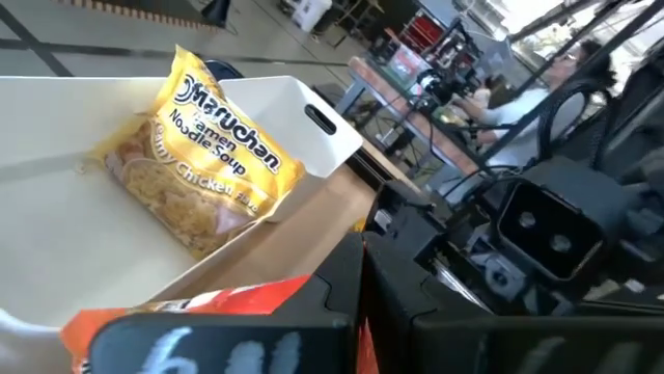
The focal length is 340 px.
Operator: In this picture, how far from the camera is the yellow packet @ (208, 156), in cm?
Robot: 23.5 cm
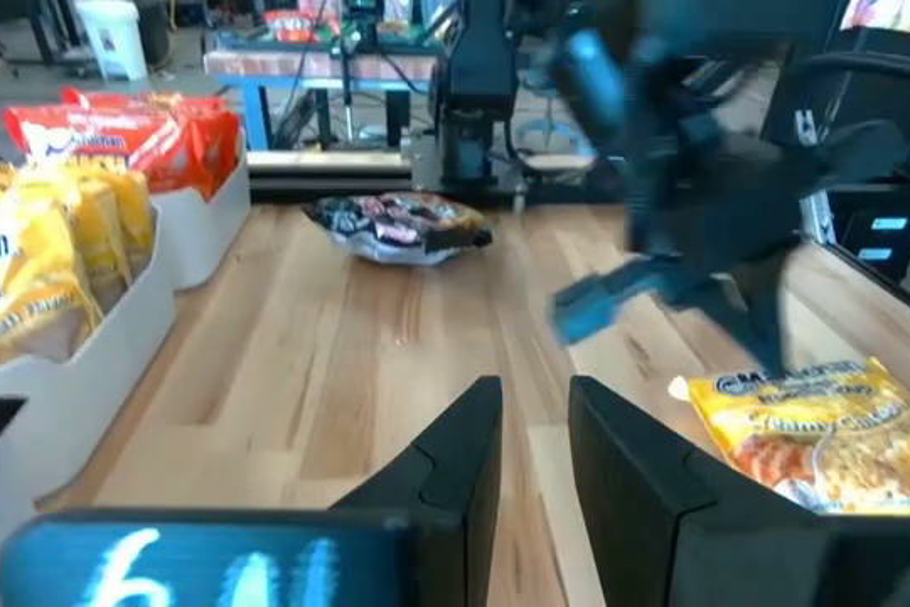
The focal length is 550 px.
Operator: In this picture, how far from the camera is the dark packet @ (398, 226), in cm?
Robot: 43.6 cm
